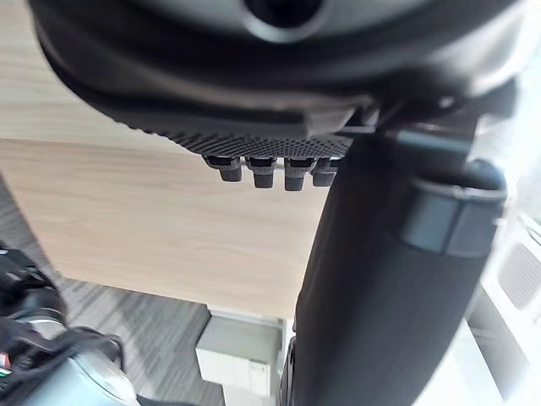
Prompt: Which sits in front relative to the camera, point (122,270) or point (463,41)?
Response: Point (463,41) is the nearer one.

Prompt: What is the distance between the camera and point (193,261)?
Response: 0.636m from the camera.

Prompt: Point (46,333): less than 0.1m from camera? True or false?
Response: False

